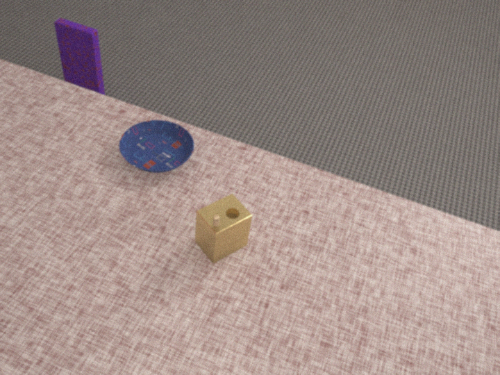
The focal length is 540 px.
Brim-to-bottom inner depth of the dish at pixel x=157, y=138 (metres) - 0.02 meters
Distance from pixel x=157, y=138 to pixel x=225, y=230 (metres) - 0.27 meters
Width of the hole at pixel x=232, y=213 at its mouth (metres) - 0.02 meters
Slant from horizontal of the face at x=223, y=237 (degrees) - 90°
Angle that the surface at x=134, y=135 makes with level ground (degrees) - 51°
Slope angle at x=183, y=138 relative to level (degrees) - 51°
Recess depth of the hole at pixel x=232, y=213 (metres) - 0.01 meters
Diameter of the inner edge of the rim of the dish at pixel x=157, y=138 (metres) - 0.12 meters
